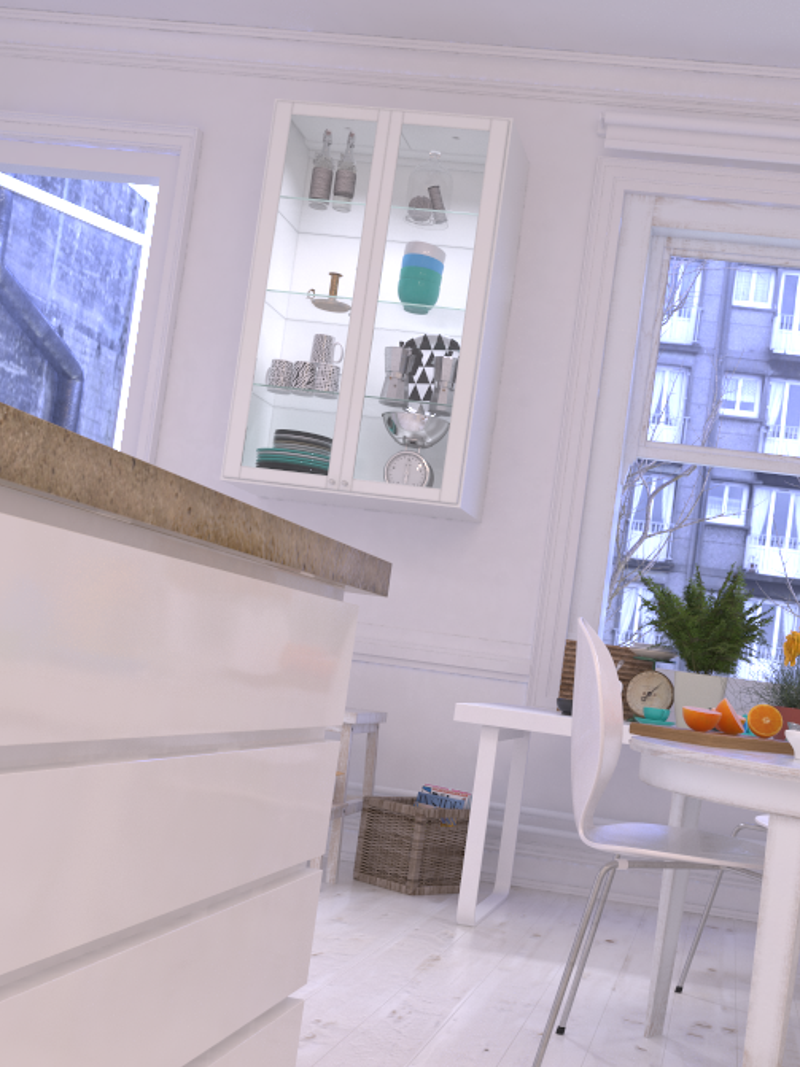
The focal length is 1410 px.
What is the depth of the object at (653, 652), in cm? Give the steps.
Endpoints: (631, 651), (677, 654)
True size ≈ 14.6 cm
Apparent size = √((677 - 631)² + (654 - 651)²) = 46 px
Depth = focal length × true size / apparent size = 1410 × 14.6 / 46 = 447.5 cm
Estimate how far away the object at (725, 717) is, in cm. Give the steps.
Endpoints: (682, 712), (783, 724)
True size ≈ 21.3 cm
Apparent size = √((783 - 682)² + (724 - 712)²) = 102 px
Depth = focal length × true size / apparent size = 1410 × 21.3 / 102 = 294.4 cm
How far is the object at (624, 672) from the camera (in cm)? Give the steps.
Endpoints: (563, 658), (655, 670)
True size ≈ 30.4 cm
Apparent size = √((655 - 563)² + (670 - 658)²) = 93 px
Depth = focal length × true size / apparent size = 1410 × 30.4 / 93 = 460.9 cm
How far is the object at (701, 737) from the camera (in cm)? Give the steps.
Endpoints: (629, 728), (791, 748)
True size ≈ 34.1 cm
Apparent size = √((791 - 629)² + (748 - 728)²) = 163 px
Depth = focal length × true size / apparent size = 1410 × 34.1 / 163 = 295.0 cm
